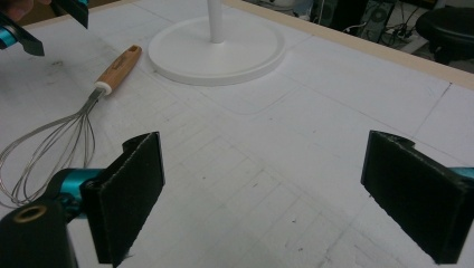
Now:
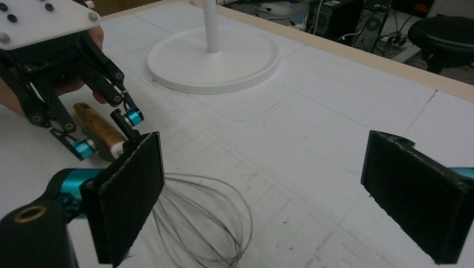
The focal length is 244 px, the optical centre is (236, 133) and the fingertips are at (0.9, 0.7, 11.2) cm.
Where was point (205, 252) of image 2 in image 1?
[208, 253]
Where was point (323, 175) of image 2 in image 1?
[333, 172]
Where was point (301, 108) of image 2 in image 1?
[309, 101]
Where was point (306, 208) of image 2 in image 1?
[316, 206]
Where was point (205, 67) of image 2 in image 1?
[208, 58]
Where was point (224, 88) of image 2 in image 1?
[228, 80]
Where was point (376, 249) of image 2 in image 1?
[390, 251]
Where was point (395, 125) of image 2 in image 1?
[407, 120]
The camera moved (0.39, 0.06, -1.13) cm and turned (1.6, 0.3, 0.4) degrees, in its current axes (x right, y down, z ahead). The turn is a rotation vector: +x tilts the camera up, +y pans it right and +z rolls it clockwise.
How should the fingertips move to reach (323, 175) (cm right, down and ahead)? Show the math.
Match in image 1: (333, 172)
Lens distortion: small
With the camera's turn undone = (333, 172) rotated by (-1.6, -0.3, -0.4) degrees = (332, 178)
Disparity in x = 332 - 323 = 9 px, too small to triangulate
Depth ≈ 21.8 cm
Right of the camera = (x - centre x) * depth / focal length = (323 - 236) * 21.8 / 244 = 7.8 cm
Down from the camera = (y - centre y) * depth / focal length = (175 - 133) * 21.8 / 244 = 3.8 cm
From the fingertips = (right, down, depth) - fingertips = (7.8, 3.8, 21.8) - (0.9, 0.7, 11.2) = (6.9, 3.1, 10.6) cm
If I closed now, would that point be between the fingertips? no
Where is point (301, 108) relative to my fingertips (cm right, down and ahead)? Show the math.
Match in image 1: (309, 101)
Lens distortion: small
With the camera's turn undone = (309, 101) rotated by (-1.6, -0.3, -0.4) degrees = (307, 107)
Disparity in x = 307 - 301 = 6 px, too small to triangulate
Depth ≈ 28.9 cm
Right of the camera = (x - centre x) * depth / focal length = (301 - 236) * 28.9 / 244 = 7.7 cm
Down from the camera = (y - centre y) * depth / focal length = (108 - 133) * 28.9 / 244 = -3.0 cm
From the fingertips = (right, down, depth) - fingertips = (7.7, -3.0, 28.9) - (0.9, 0.7, 11.2) = (6.8, -3.7, 17.7) cm
If I closed now, would that point be between the fingertips? no
